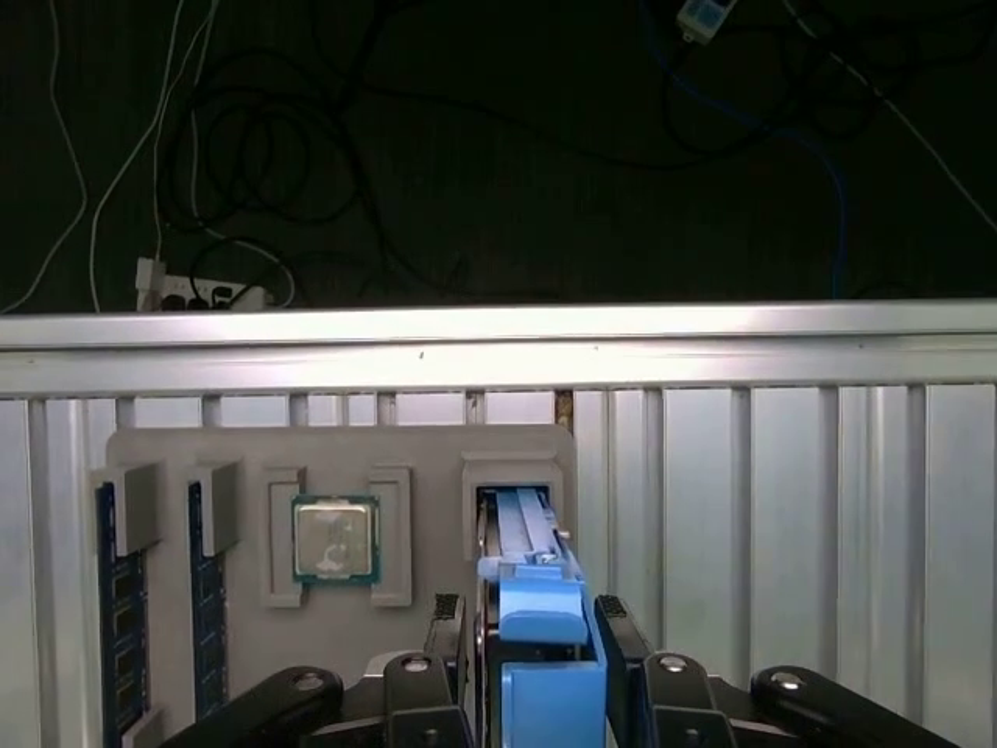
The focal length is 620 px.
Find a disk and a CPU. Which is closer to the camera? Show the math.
Disk: pixel (544, 588), depth ≈ 12.8 cm
CPU: pixel (335, 541), depth ≈ 25.8 cm
Compare the depths: 12.8 < 25.8
Closer to the camera: disk
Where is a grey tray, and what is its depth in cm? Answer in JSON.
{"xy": [421, 452], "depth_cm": 27.0}
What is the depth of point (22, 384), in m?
0.277
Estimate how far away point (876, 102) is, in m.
1.102
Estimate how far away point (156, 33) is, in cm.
111.2
